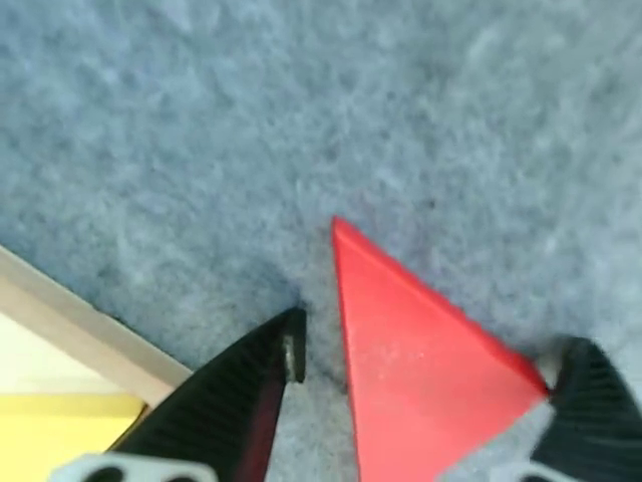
Prompt: Tell me how much more distant the surface at x=232, y=301 is than the surface at x=232, y=387. Answer in a sentence.
Response: The surface at x=232, y=301 is farther from the camera than the surface at x=232, y=387 by 0.020 m.

Prompt: I need to know: is the red triangle @ x=422, y=373 over 0.3 m from the camera? Write 1 for yes and 0 for no.
Response: 0

Prompt: How much distance separates the camera from the surface at x=285, y=56? Answer in a sentence.
Response: The range from the camera to the surface at x=285, y=56 is 0.085 m.

Prompt: What is the true 3D distance from the red triangle @ x=422, y=373 to the surface at x=232, y=387? Answer in a sentence.
Response: distance from the red triangle @ x=422, y=373 to the surface at x=232, y=387 is roughly 0.044 m

Prompt: Which one is more in the foreground, the surface at x=206, y=270 or the surface at x=221, y=408? Answer in a sentence.
Response: Of the surface at x=206, y=270 and the surface at x=221, y=408, the one in front from the camera's view is the surface at x=221, y=408.

Prompt: How far does the surface at x=426, y=336 lie from the point of view of this shot? Answer in a sentence.
Response: Along the camera's viewing axis, the surface at x=426, y=336 is 0.102 m out.

Prompt: Camera distance of the surface at x=312, y=161? Answer in a sentence.
Response: The distance from the camera to the surface at x=312, y=161 is 0.094 m.

Prompt: how far apart the surface at x=206, y=270 and the surface at x=285, y=56
Answer in a sentence.
Response: The actual distance between the surface at x=206, y=270 and the surface at x=285, y=56 is close to 0.053 m.

